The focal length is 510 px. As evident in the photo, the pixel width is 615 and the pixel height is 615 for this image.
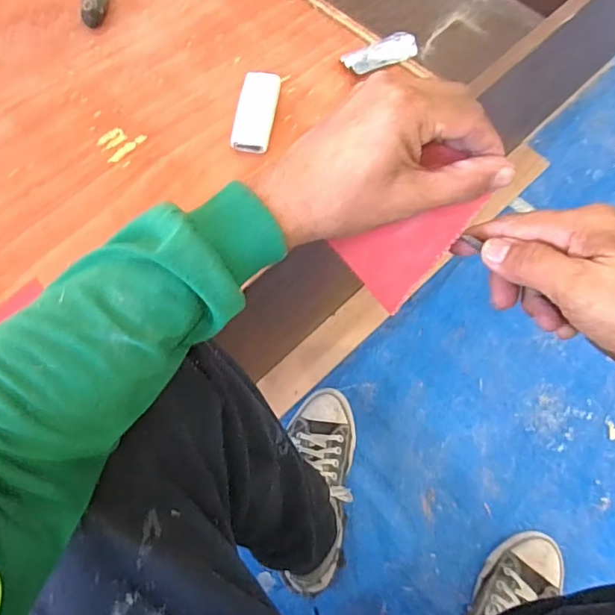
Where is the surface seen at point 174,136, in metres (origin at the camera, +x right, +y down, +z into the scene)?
(-0.152, -0.191, 0.580)

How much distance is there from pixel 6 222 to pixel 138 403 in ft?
1.116

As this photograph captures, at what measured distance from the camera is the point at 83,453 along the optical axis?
27.6 centimetres

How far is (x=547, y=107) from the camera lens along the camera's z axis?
36.75 inches

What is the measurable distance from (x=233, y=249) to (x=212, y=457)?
6.74 inches

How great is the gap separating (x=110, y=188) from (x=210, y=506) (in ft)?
1.199

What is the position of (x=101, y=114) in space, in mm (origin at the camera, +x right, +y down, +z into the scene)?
(-239, -220, 587)

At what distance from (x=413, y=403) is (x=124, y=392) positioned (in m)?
0.595

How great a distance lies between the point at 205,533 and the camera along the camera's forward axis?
1.167 feet

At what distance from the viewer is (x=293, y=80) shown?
2.027 feet

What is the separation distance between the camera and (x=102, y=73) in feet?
2.019

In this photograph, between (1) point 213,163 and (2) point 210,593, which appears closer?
(2) point 210,593

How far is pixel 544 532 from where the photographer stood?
28.84 inches

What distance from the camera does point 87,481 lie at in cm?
30.3

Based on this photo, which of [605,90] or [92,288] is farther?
[605,90]

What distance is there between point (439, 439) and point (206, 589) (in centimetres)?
51.7

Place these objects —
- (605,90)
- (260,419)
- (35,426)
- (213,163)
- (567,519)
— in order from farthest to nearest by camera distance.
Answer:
1. (605,90)
2. (567,519)
3. (213,163)
4. (260,419)
5. (35,426)

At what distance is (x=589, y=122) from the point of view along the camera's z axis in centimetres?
105.2

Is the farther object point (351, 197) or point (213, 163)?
point (213, 163)

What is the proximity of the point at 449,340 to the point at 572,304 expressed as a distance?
1.931ft

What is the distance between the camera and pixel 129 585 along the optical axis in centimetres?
33.3

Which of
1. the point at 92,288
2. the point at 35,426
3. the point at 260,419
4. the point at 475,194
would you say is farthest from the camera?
the point at 260,419

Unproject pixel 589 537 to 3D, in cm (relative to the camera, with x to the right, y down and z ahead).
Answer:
(40.1, 33.2, 73.6)
